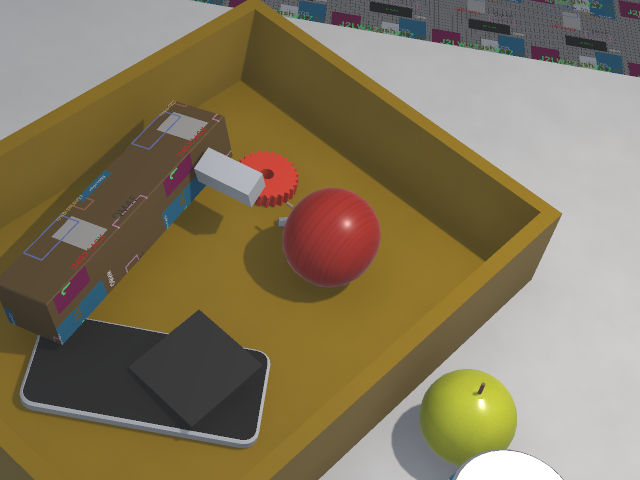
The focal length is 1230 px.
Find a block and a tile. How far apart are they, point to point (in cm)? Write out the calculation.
Block: at (230, 177), depth ~ 85.5 cm
Tile: at (195, 368), depth ~ 79.4 cm
Difference across the image ~ 12.8 cm
Depth difference = 85.5 - 79.4 = 6.1 cm
Total distance = sqrt(difference across the image**2 + depth difference**2) = sqrt(12.8**2 + 6.1**2) = 14.2 cm
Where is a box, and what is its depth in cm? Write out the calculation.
Position in the image: (111, 224)
Edges: (17, 325), (210, 112)
Size in pixels = sqrt((210 - 17)**2 + (325 - 112)**2) = 287 px
Actual size ~ 20.6 cm
Distance from the camera = focal length * actual size / size in pixels = 1230 * 20.6 / 287 = 88.3 cm
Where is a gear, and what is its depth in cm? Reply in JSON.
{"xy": [274, 176], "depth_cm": 92.7}
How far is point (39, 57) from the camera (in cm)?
99.0
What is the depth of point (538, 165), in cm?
100.3
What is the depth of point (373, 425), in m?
0.808
